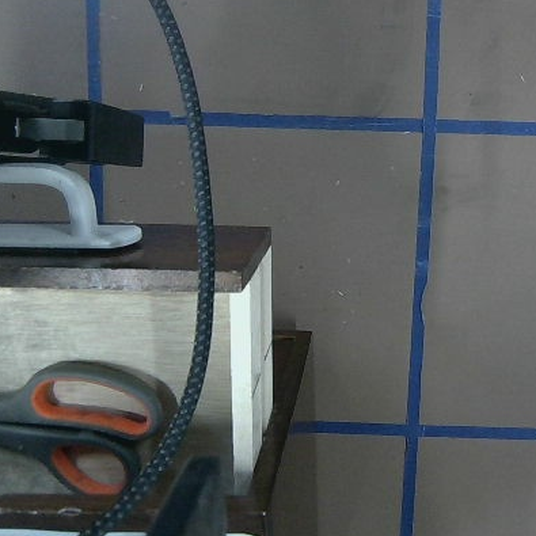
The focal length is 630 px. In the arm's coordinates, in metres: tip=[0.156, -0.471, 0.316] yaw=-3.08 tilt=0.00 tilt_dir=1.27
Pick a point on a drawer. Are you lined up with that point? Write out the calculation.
Drawer: pixel (253, 345)
Where the gripper would land: (383, 267)
Error right in the image ≈ -0.069 m
Error up in the image ≈ -0.011 m
Image right, in the arm's axes = (cos(yaw), sin(yaw)) = (cos(-3.08), sin(-3.08)) = (-0.998, -0.062)
Image up, in the arm's axes = (-sin(yaw), cos(yaw)) = (0.062, -0.998)
Move = error right × image right + error up × image up = -0.069 × (-0.998, -0.062) + (-0.011) × (0.062, -0.998) = (0.068, 0.015) m
Goal = tip + move = (0.156, -0.471) + (0.068, 0.015) = (0.224, -0.456) m
Distance to move = √(0.068² + 0.015²) = 0.070 m
Lined up (within 0.02 m)? 0.070 ≥ 0.02, so no
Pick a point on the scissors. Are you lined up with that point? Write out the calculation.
Scissors: pixel (54, 419)
Where the gripper would land: (383, 267)
Error right in the image ≈ -0.175 m
Error up in the image ≈ -0.050 m
Image right, in the arm's axes = (cos(yaw), sin(yaw)) = (cos(-3.08), sin(-3.08)) = (-0.998, -0.062)
Image up, in the arm's axes = (-sin(yaw), cos(yaw)) = (0.062, -0.998)
Move = error right × image right + error up × image up = -0.175 × (-0.998, -0.062) + (-0.050) × (0.062, -0.998) = (0.172, 0.061) m
Goal = tip + move = (0.156, -0.471) + (0.172, 0.061) = (0.328, -0.410) m
Distance to move = √(0.172² + 0.061²) = 0.182 m
Lined up (within 0.02 m)? 0.182 ≥ 0.02, so no
